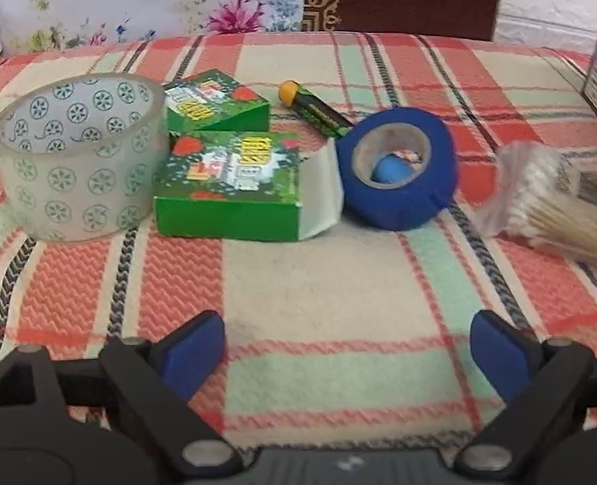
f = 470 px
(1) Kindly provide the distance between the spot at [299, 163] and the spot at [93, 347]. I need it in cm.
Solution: Approximately 11.5 centimeters.
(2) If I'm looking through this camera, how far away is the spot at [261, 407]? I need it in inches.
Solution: Approximately 5.5 inches.
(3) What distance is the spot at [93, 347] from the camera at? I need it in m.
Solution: Approximately 0.152 meters.
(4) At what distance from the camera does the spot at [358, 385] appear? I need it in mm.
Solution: Approximately 147 millimeters.
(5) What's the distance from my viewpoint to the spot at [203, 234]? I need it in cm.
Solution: Approximately 19.5 centimeters.
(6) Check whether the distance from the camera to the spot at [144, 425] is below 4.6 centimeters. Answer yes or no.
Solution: No.
